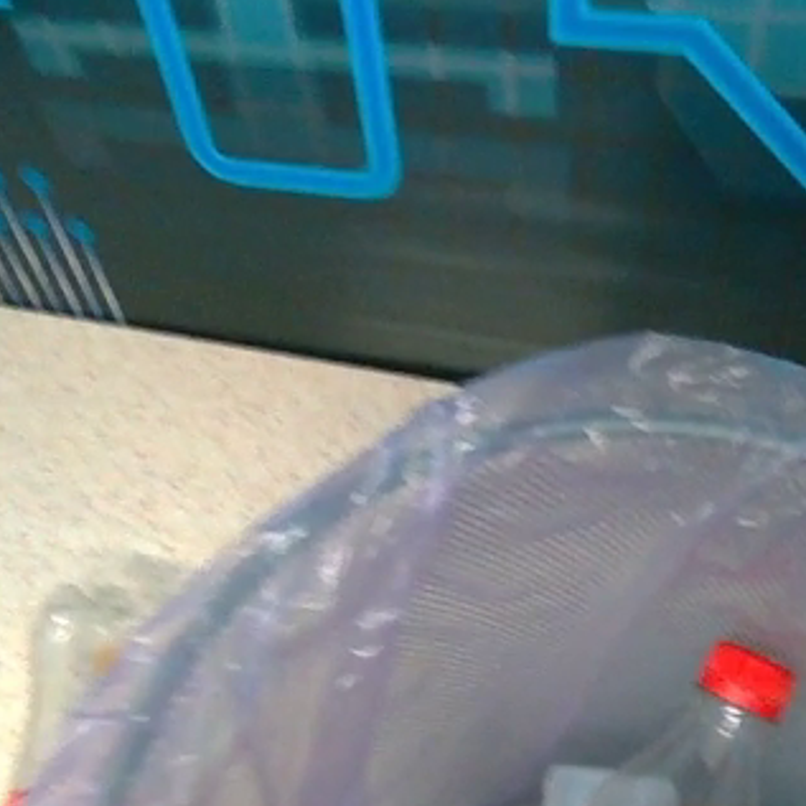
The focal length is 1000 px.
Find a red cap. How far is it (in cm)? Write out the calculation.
Position in the image: (738, 675)
Opposite edges: (706, 658), (790, 700)
Apparent size = sqrt((790 - 706)**2 + (700 - 658)**2) = 94 px
True size ~ 3.0 cm
Depth = focal length * true size / apparent size = 1000 * 3.0 / 94 = 31.9 cm
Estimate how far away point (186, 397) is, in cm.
68.9
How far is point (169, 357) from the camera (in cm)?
71.4
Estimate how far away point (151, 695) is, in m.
0.24
